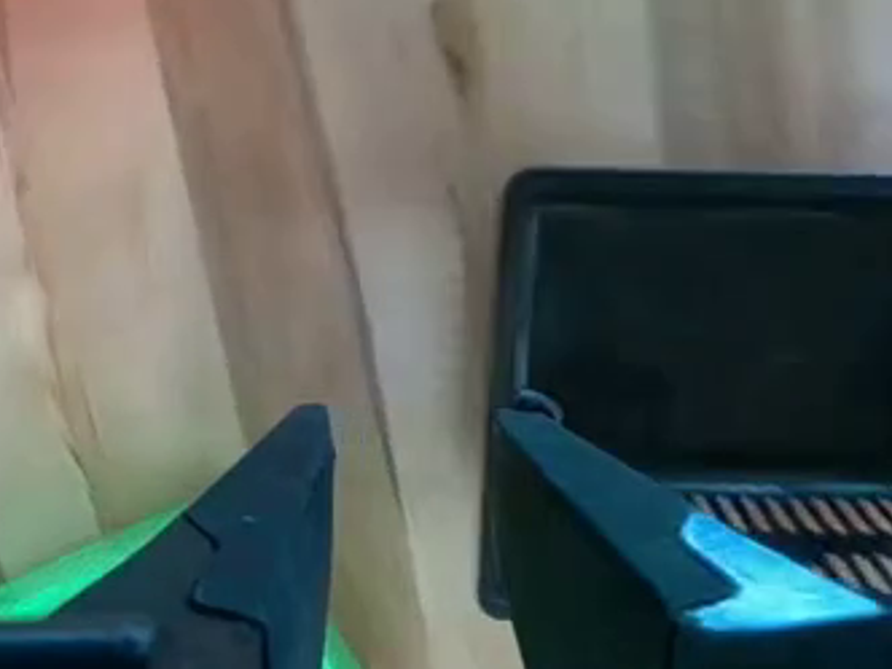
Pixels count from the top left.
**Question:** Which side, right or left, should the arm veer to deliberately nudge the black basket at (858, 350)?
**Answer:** Right.

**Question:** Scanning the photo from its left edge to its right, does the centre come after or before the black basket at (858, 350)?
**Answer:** Before.

